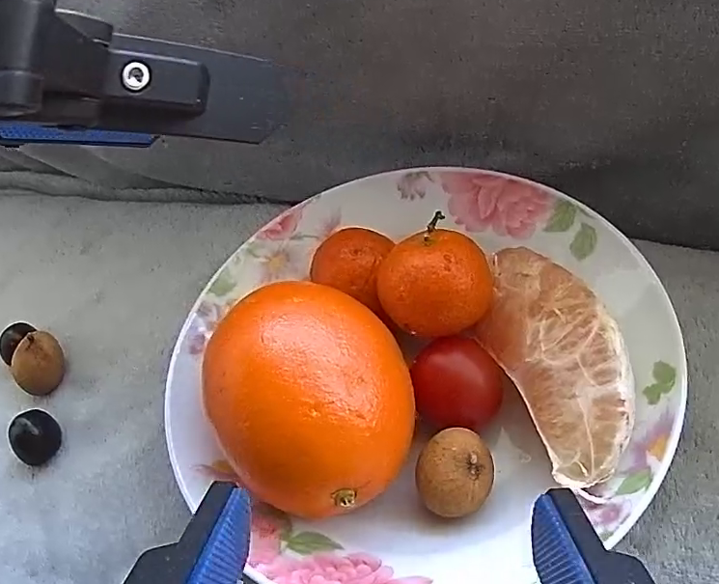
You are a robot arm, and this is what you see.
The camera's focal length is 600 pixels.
### For this image, is the spot at (189, 273) less than 200 millimetres away from the camera?
No

### For this image, is the spot at (272, 102) less than 51 millimetres away from the camera?
No

### For this image, is the spot at (601, 257) less than 390 millimetres away from the camera?
Yes

### For this image, is the spot at (5, 326) less than 700 millimetres away from the camera?
Yes

### For this image, is the spot at (683, 330) less than 500 millimetres away from the camera?
Yes

### For this image, is the spot at (159, 289) less than 180 millimetres away from the camera?
No

### the depth at the spot at (413, 504)? A rough figure will do. Don't use digits.
One hundred eighty-four millimetres

